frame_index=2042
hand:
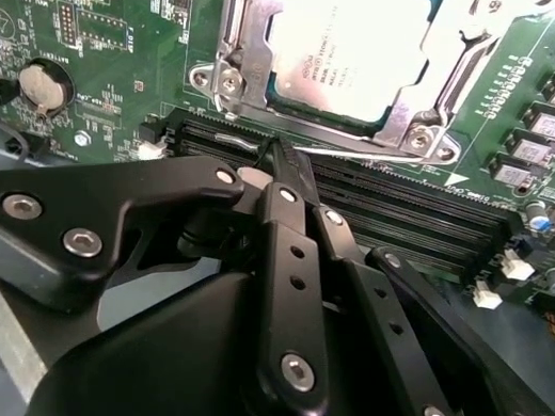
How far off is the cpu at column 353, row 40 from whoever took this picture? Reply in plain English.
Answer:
Seen from the camera, the cpu at column 353, row 40 lies at a depth of 131 millimeters.
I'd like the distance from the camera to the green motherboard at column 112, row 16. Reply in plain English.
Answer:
Seen from the camera, the green motherboard at column 112, row 16 lies at a depth of 148 millimeters.
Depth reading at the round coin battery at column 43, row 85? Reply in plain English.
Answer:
In camera coordinates, the round coin battery at column 43, row 85 has a depth of 167 millimeters.
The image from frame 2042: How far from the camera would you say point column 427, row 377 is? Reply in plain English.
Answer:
Point column 427, row 377 lies at roughly 80 millimeters from the camera.
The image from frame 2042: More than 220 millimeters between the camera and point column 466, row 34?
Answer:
no
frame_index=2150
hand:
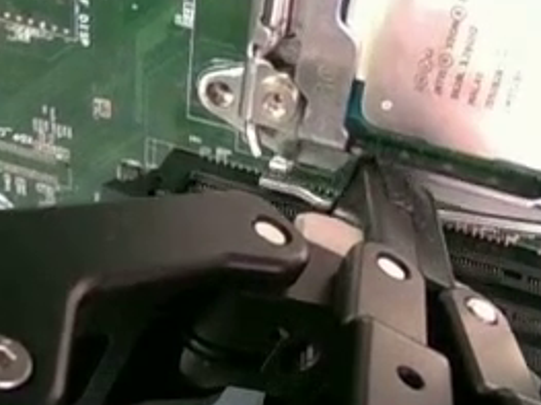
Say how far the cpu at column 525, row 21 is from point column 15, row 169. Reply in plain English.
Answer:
The straight-line distance between the cpu at column 525, row 21 and point column 15, row 169 is 119 millimeters.
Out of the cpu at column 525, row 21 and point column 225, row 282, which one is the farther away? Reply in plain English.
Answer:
Between the cpu at column 525, row 21 and point column 225, row 282, the greater distance from the camera belongs to the cpu at column 525, row 21.
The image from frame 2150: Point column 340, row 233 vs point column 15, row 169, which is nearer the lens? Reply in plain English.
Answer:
Of point column 340, row 233 and point column 15, row 169, the camera is closer to point column 340, row 233.
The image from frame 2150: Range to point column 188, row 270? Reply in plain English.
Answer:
Relative to the camera, point column 188, row 270 sits at a depth of 100 millimeters.
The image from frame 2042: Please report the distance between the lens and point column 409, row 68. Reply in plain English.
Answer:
From where the picture was taken, point column 409, row 68 is about 134 millimeters away.
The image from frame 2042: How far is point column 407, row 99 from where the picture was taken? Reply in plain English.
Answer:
The camera's distance to point column 407, row 99 comes out to 141 millimeters.
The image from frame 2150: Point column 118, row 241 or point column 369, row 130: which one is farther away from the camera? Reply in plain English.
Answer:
For point column 118, row 241 versus point column 369, row 130, the deeper object is point column 369, row 130.
